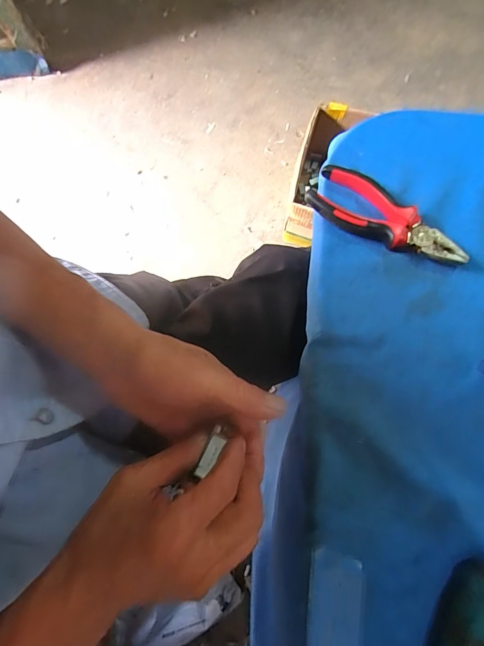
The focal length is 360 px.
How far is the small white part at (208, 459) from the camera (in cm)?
26.6
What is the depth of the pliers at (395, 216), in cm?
34.6
